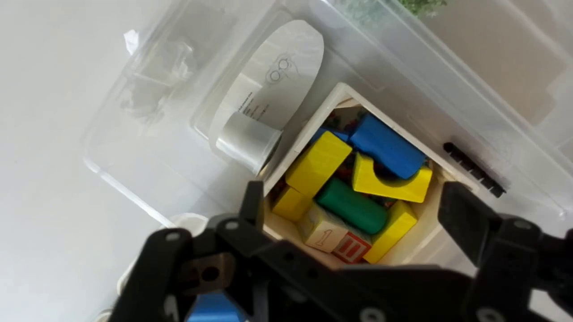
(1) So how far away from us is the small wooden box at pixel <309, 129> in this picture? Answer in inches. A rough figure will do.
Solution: I'd estimate 10in.
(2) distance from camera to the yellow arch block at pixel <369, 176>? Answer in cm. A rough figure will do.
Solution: Approximately 28cm.
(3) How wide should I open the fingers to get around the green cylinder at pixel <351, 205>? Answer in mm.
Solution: The green cylinder at pixel <351, 205>: about 29mm.
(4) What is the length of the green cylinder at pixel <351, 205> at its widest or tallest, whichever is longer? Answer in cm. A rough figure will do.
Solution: Looks like 7cm.
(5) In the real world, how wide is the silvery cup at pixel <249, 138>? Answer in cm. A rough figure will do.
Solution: 5cm
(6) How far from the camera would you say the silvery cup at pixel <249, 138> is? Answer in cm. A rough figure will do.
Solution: The camera is 28cm from the silvery cup at pixel <249, 138>.
